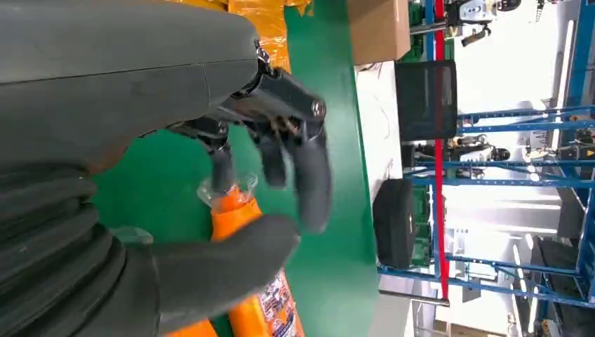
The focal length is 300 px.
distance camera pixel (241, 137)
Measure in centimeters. 39.9 cm
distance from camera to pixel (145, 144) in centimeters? 28.6 cm
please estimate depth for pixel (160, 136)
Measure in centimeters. 30.0 cm
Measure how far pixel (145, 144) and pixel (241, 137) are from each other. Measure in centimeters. 13.4 cm
